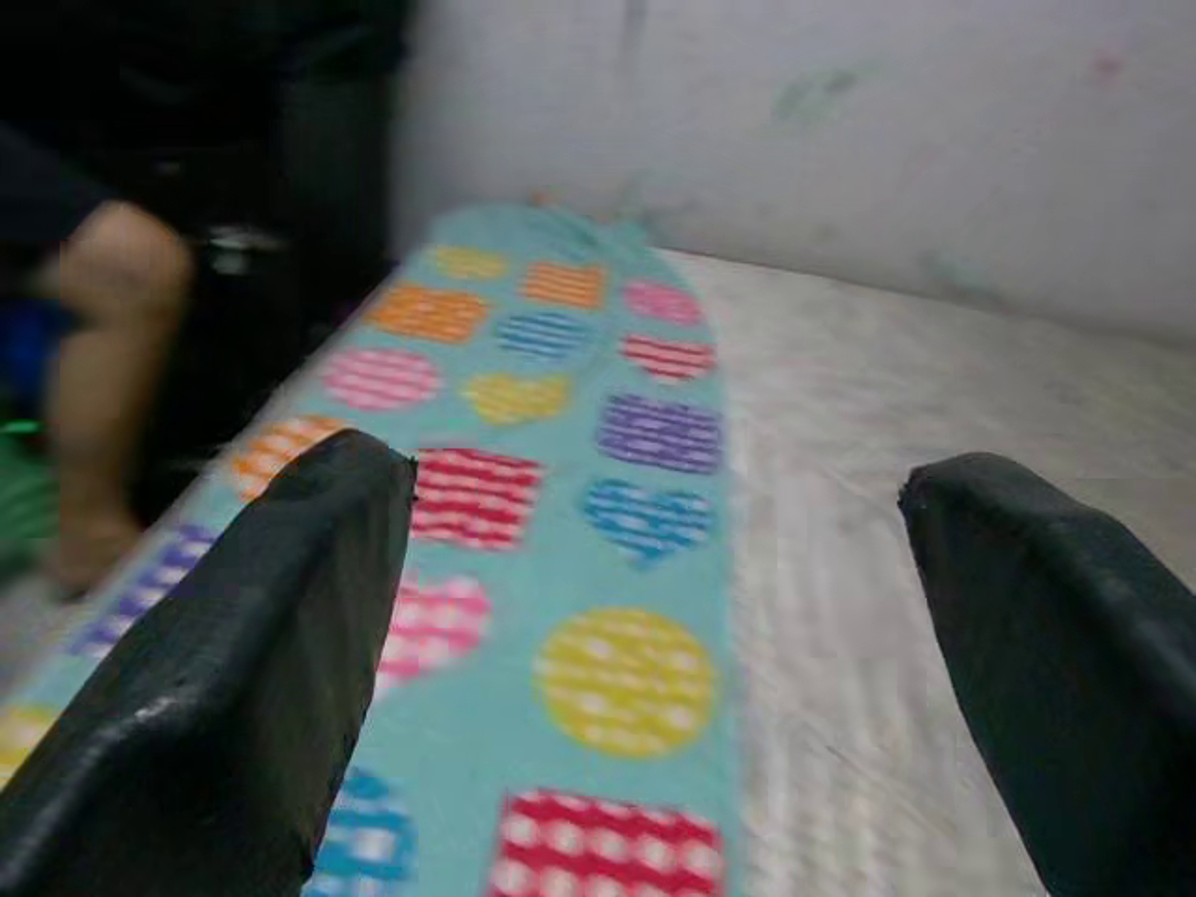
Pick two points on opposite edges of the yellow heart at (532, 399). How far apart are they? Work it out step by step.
True size ≈ 11.0 cm
Endpoints: (469, 399), (569, 399)
Apparent size = 569 − 469 = 100 px
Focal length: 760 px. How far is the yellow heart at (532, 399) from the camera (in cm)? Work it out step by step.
Distance from the camera = focal length × true size / apparent size = 760 × 11.0 / 100 = 83.6 cm
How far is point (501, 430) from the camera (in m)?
0.793
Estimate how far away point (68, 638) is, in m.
0.522
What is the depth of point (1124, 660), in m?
0.062
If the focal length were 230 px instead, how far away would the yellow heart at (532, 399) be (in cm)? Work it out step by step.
Distance from the camera = focal length × true size / apparent size = 230 × 11.0 / 100 = 25.3 cm
